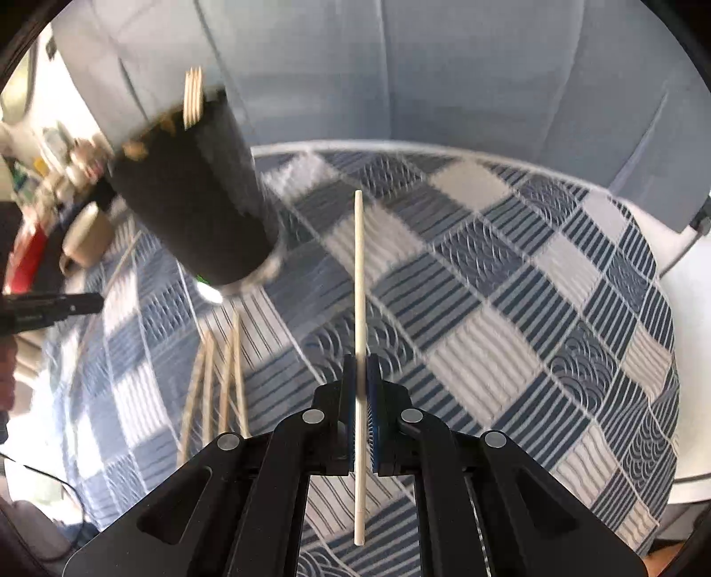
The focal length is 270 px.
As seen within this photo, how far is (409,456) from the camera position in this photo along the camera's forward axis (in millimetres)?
66

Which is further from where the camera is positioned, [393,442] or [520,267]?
[520,267]

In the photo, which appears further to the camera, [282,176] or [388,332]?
[282,176]

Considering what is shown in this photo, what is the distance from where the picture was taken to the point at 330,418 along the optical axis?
0.079 m

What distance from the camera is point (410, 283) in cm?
23.1

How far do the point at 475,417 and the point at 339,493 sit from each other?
113 mm

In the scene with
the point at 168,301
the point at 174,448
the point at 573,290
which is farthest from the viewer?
the point at 168,301

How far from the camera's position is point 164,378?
209mm

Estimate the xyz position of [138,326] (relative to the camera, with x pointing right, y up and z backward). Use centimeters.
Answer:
(-24.9, -3.5, -24.1)

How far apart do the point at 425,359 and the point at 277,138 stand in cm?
35.2

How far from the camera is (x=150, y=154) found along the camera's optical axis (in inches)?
4.31

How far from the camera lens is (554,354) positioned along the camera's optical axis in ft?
0.606

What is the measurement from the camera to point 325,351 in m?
0.210

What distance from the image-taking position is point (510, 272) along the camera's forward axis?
22.6 centimetres

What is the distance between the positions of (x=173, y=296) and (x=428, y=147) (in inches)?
14.10

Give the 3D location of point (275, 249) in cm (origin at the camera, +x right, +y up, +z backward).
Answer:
(-7.6, 4.3, -24.9)

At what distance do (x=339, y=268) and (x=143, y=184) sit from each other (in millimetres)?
177
